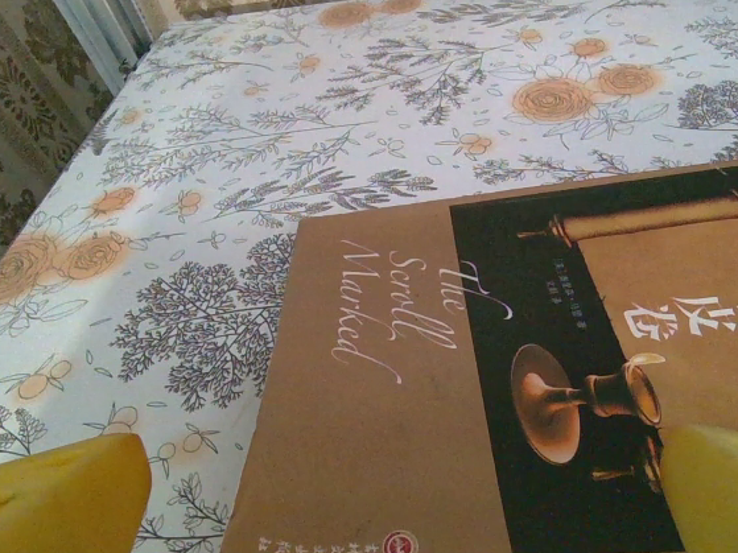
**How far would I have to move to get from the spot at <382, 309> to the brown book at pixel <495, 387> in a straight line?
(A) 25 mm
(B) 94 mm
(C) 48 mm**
C

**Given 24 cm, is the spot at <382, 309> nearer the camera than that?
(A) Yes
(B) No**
A

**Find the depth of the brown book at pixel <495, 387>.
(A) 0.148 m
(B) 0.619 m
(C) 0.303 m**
A

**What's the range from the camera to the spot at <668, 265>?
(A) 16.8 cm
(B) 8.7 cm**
A

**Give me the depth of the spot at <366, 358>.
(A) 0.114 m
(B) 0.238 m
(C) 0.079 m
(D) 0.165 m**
D

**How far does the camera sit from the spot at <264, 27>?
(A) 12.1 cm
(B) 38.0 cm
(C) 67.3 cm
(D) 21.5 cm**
B

